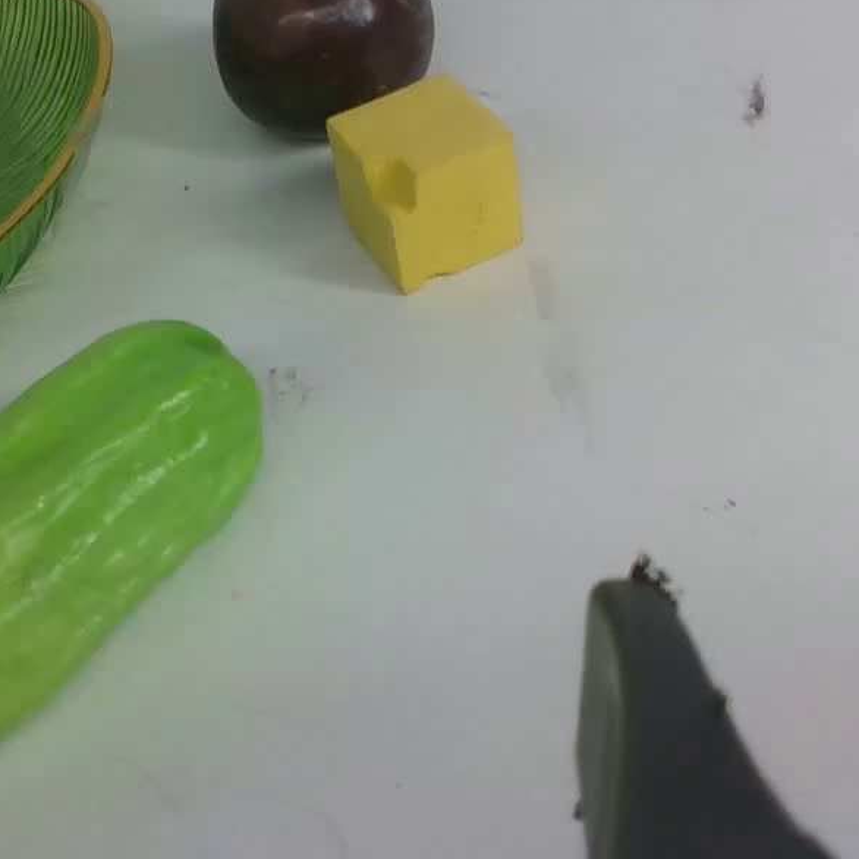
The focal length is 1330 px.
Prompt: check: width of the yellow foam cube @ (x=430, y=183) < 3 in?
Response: Yes

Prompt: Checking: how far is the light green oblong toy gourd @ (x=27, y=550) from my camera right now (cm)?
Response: 24.4 cm

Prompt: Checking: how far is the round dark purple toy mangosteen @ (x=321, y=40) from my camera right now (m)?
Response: 0.357 m

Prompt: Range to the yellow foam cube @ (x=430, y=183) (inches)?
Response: 12.3 in

